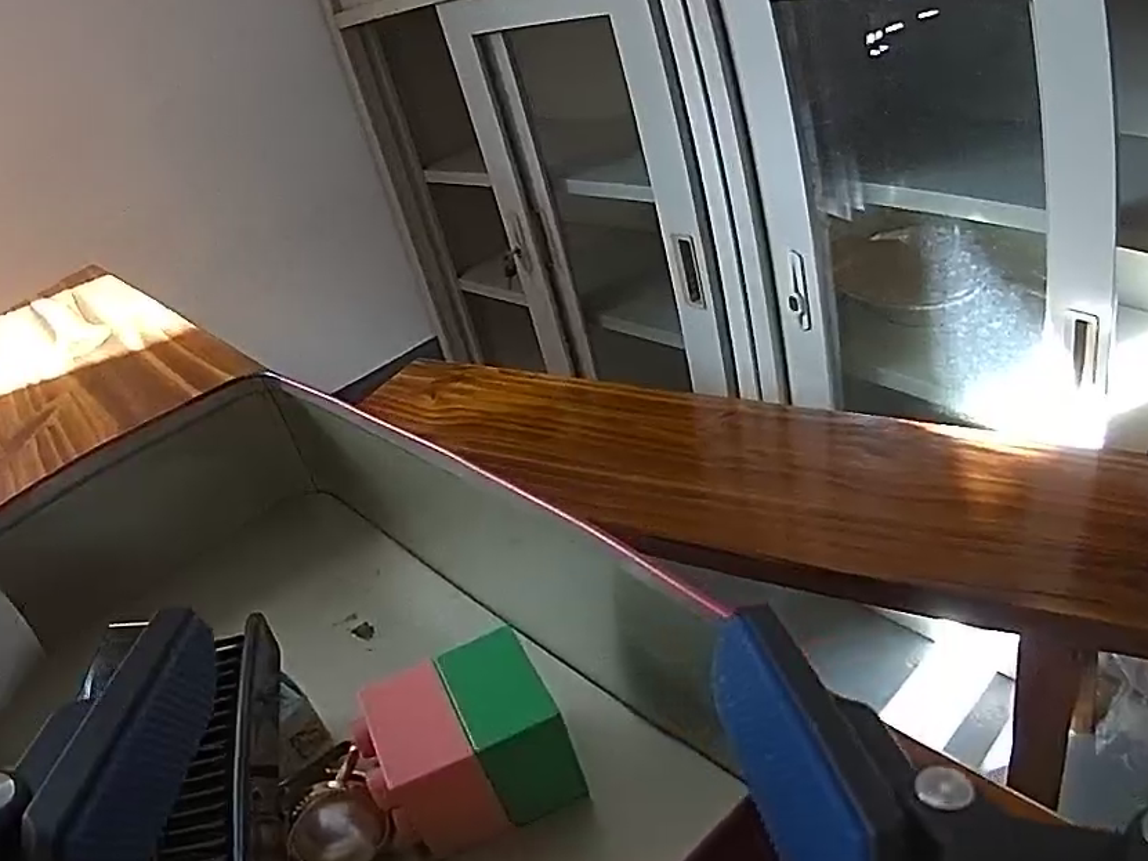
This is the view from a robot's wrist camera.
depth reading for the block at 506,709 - 16.8cm.
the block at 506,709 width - 1.8cm.
